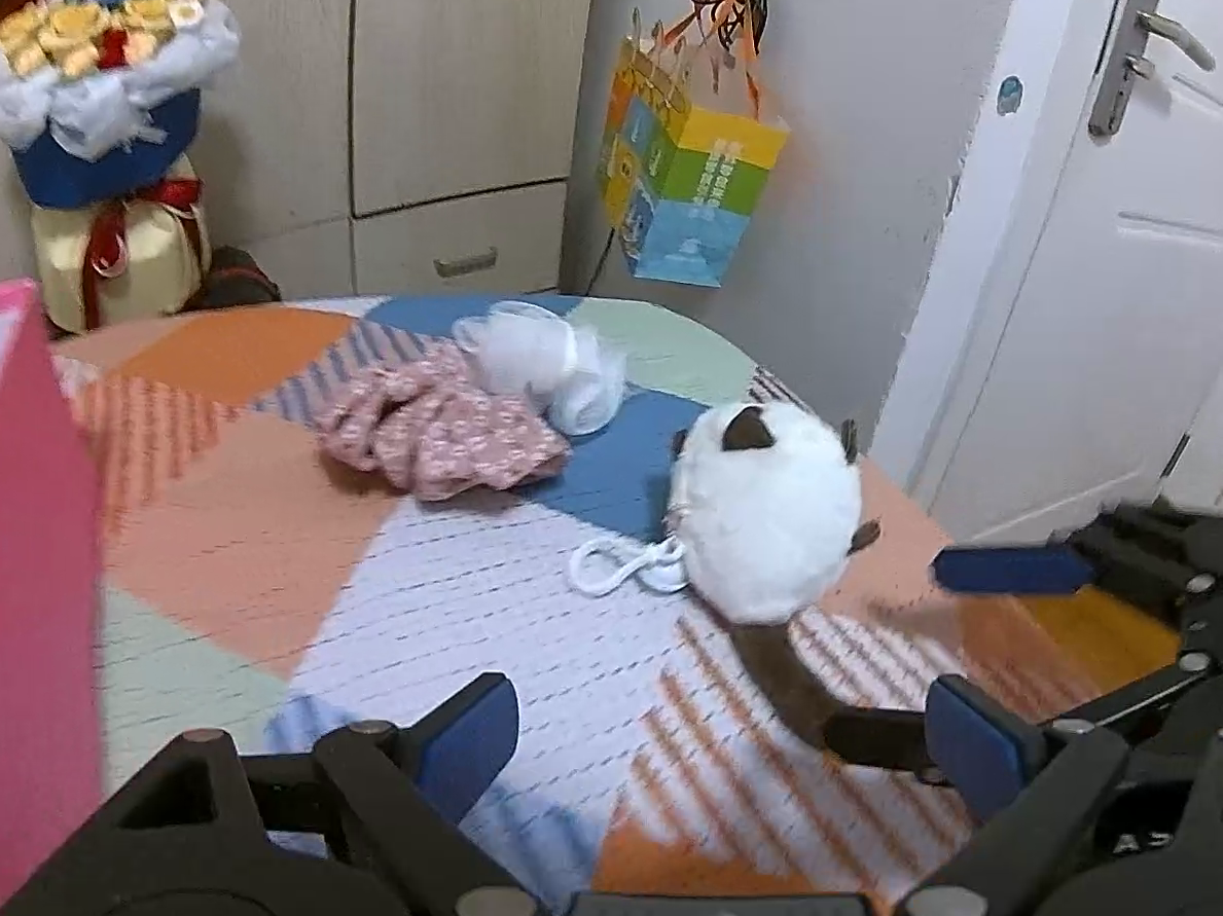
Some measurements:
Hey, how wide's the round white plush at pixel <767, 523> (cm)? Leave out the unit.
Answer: 7.0
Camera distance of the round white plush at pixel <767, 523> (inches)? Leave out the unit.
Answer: 10.5
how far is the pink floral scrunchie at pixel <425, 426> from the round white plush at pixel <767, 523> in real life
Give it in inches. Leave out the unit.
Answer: 5.2
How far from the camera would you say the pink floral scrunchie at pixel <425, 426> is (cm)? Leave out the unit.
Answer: 27.3
